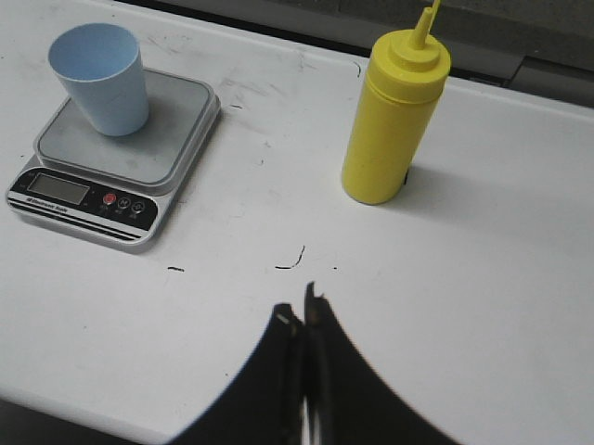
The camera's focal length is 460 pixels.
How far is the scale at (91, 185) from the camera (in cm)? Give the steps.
Real span ≈ 14.9 cm
Opposite edges: (51, 118), (181, 186)
Span in the image = √((181 − 51)² + (186 − 118)²) = 147 px
Depth = focal length × real span ÷ span in the image = 460 × 14.9 ÷ 147 = 46.6 cm
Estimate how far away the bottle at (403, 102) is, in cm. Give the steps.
Real span ≈ 5.7 cm
Opposite edges: (362, 91), (432, 110)
Span in the image = √((432 − 362)² + (110 − 91)²) = 73 px
Depth = focal length × real span ÷ span in the image = 460 × 5.7 ÷ 73 = 35.9 cm
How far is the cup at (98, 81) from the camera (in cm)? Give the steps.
Real span ≈ 7.2 cm
Opposite edges: (72, 99), (140, 55)
Span in the image = √((140 − 72)² + (99 − 55)²) = 81 px
Depth = focal length × real span ÷ span in the image = 460 × 7.2 ÷ 81 = 40.9 cm
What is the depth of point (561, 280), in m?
0.440
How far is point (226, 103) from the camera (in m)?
0.537
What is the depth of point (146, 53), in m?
0.574
